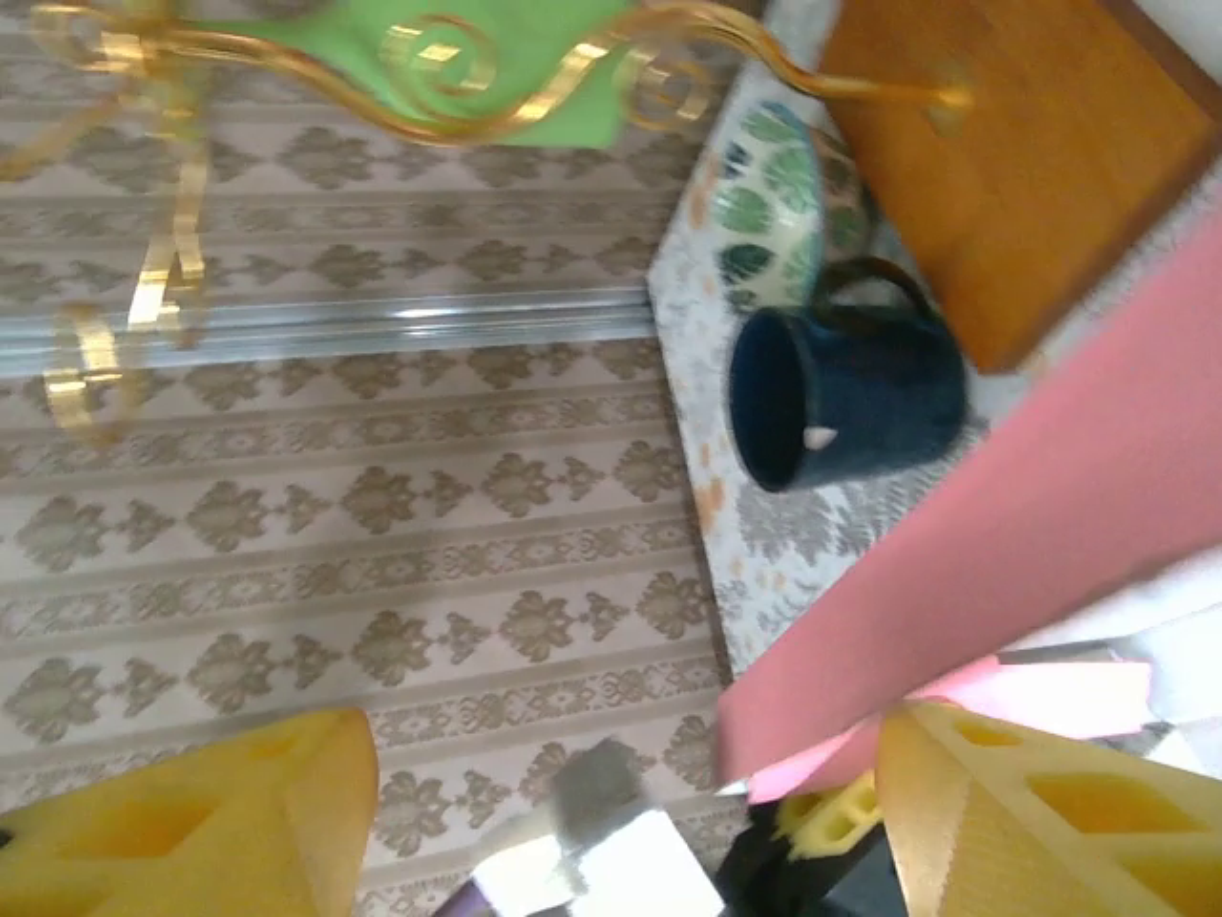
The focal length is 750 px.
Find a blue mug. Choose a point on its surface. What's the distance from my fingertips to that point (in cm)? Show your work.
Where the fingertips would meet: at (626, 742), depth: about 9.3 cm
Blue mug: at (846, 392), depth: about 32.0 cm
Ahead = object depth - fingertip depth = 32.0 - 9.3 = 22.7 cm
Right of the fingertips: about 9.8 cm
Down from the fingertips: about -6.4 cm
Straight-line distance = sqrt(ahead^2 + right^2 + down^2) = sqrt(22.7^2 + 9.8^2 + (-6.4)^2) = 25.5 cm
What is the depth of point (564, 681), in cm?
70.4
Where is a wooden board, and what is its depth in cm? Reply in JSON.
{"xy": [1093, 125], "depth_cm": 25.0}
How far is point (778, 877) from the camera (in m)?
0.209
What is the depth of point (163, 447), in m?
0.695
